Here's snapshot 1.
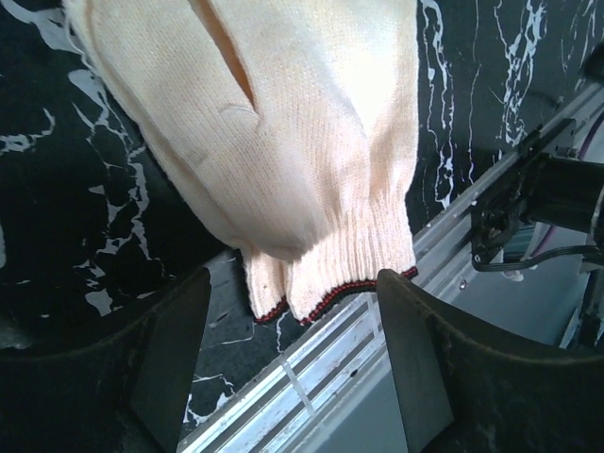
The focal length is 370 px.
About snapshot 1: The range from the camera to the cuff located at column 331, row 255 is 6.8 in.
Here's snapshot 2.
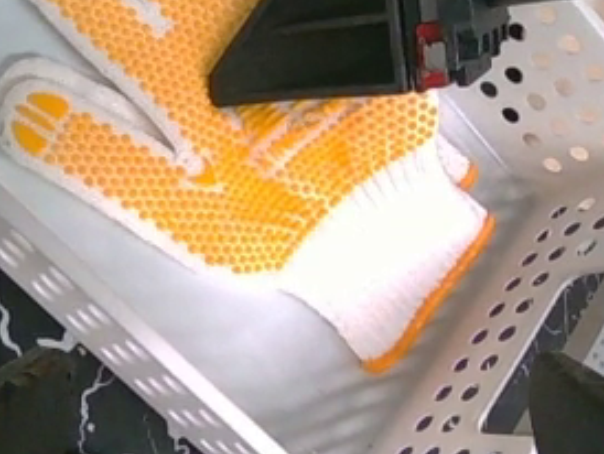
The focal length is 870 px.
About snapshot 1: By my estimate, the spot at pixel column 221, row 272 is 6.5 in from the camera.
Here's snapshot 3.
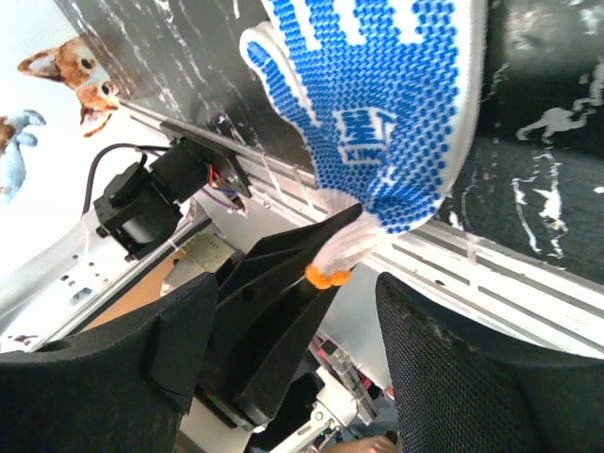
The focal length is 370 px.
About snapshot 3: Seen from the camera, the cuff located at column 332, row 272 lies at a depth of 7.2 in.
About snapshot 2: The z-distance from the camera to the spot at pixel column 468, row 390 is 12.8 in.
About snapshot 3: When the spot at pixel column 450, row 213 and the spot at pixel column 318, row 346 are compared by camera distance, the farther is the spot at pixel column 318, row 346.
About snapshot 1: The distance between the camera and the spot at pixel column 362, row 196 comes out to 6.8 in.
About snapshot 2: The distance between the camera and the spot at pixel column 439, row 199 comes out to 13.5 in.
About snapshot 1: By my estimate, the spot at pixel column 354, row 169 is 6.5 in from the camera.
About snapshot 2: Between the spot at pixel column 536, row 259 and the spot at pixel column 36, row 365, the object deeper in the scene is the spot at pixel column 536, row 259.
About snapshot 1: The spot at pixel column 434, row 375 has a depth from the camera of 3.5 in.
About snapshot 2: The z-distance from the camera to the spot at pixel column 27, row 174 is 11.6 in.
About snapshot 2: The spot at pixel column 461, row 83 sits 10.6 in from the camera.
